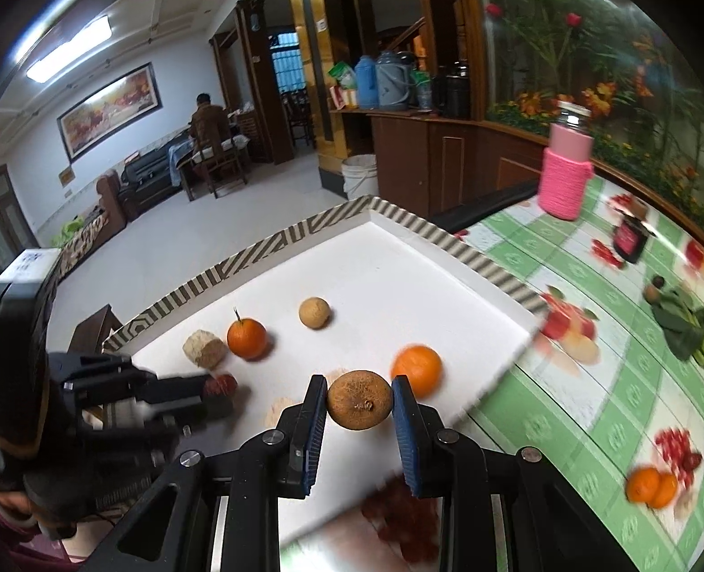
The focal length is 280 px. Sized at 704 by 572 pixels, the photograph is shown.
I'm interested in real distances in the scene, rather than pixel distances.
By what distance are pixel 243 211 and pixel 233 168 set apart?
3.361ft

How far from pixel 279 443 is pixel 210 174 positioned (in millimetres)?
3390

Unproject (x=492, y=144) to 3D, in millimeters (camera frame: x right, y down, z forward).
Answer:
(660, -694, 1088)

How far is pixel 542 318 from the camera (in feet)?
0.55

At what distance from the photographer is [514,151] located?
100.9 centimetres

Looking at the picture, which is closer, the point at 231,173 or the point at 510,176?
the point at 510,176

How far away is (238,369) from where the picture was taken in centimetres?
19.8

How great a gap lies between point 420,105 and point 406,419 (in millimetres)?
1629

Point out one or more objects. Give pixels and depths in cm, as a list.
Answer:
- brown round fruit (360, 400): 10.4 cm

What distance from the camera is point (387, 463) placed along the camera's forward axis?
139 millimetres

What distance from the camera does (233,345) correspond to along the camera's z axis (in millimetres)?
189

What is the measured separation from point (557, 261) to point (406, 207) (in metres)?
1.42

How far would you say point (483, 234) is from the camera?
31.4 centimetres

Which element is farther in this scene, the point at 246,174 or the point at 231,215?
the point at 246,174

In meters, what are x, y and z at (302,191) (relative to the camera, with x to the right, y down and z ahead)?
(-0.457, -0.880, 2.438)

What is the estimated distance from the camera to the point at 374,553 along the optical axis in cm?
10.4

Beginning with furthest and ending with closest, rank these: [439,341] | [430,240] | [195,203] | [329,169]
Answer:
[195,203], [329,169], [430,240], [439,341]

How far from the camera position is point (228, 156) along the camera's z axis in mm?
2664
